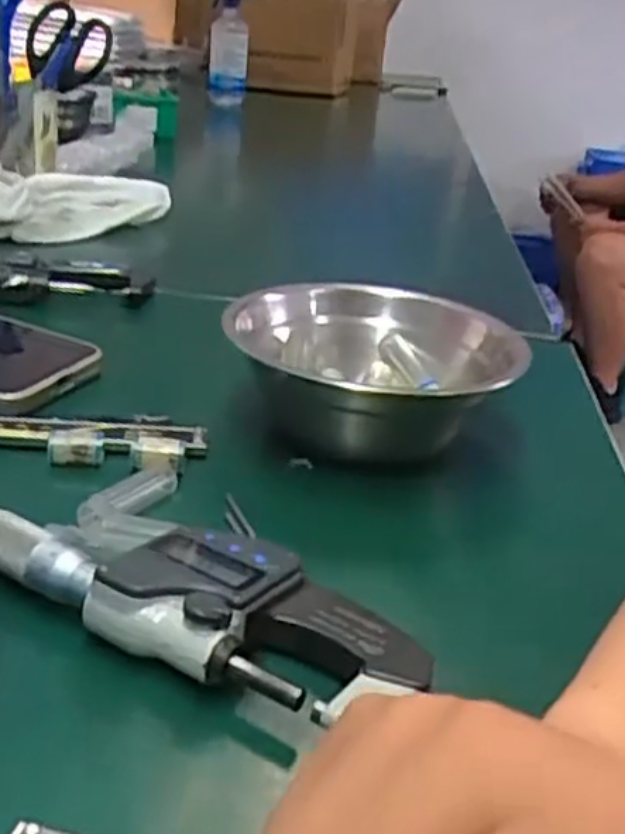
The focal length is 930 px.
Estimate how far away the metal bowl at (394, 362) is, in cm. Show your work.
Edge pixels: (236, 348), (531, 348)
Actual size: about 12.9 cm
Size in the image = 531 - 236 = 295 px
Depth = focal length * actual size / size in the image = 930 * 12.9 / 295 = 40.7 cm
